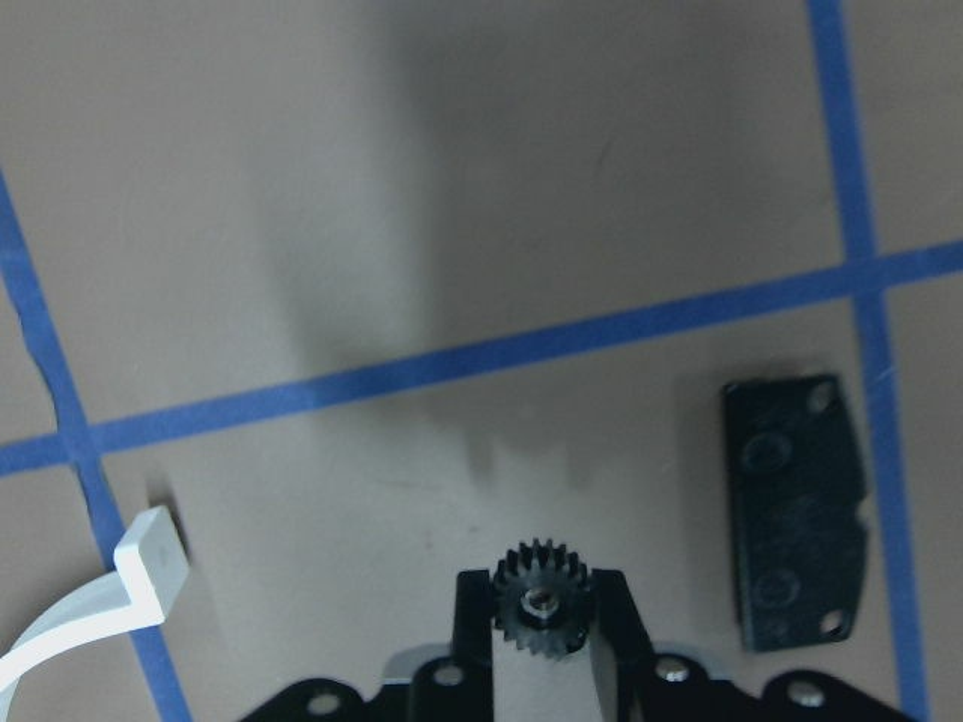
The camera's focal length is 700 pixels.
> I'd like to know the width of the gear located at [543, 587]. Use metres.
0.020m.
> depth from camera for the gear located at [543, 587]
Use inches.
5.7in.
